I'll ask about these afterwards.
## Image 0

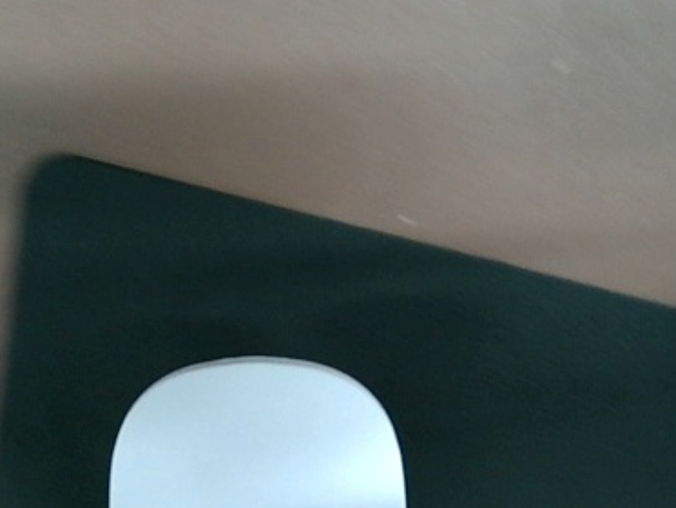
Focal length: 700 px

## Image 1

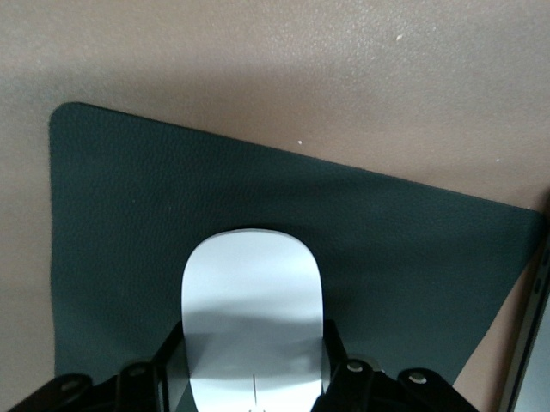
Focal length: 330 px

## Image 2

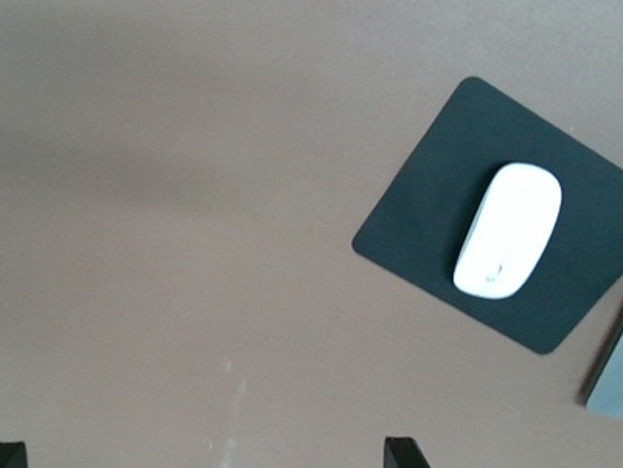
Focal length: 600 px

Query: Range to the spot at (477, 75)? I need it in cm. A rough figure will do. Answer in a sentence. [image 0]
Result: From where the picture was taken, the spot at (477, 75) is about 17 centimeters away.
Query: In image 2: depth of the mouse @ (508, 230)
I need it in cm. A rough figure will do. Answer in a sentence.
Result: The image puts the mouse @ (508, 230) at a depth of 48 centimeters.
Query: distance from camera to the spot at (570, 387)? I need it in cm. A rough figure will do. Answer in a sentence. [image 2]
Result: From where the picture was taken, the spot at (570, 387) is about 56 centimeters away.
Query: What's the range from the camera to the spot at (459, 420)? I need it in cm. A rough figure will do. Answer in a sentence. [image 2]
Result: The camera is separated from the spot at (459, 420) by 57 centimeters.
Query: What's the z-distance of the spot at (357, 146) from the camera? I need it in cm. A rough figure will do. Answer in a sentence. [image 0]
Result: Along the camera's viewing axis, the spot at (357, 146) is 17 centimeters out.
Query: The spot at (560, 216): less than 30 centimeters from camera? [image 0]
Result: yes
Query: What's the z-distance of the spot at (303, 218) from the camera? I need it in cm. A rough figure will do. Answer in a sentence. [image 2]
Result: Along the camera's viewing axis, the spot at (303, 218) is 48 centimeters out.
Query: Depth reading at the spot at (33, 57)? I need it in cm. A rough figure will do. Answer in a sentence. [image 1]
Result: The image puts the spot at (33, 57) at a depth of 12 centimeters.
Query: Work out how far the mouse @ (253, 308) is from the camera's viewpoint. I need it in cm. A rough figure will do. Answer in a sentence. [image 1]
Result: The mouse @ (253, 308) has a depth from the camera of 14 centimeters.
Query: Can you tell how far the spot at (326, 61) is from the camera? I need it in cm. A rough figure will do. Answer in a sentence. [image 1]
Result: The distance between the camera and the spot at (326, 61) comes out to 12 centimeters.
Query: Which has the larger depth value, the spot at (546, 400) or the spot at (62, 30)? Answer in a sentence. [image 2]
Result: Of the spot at (546, 400) and the spot at (62, 30), the one sitting further away is the spot at (546, 400).
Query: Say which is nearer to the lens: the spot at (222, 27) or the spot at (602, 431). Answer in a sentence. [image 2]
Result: The nearer to the camera, of the spot at (222, 27) and the spot at (602, 431), is the spot at (222, 27).
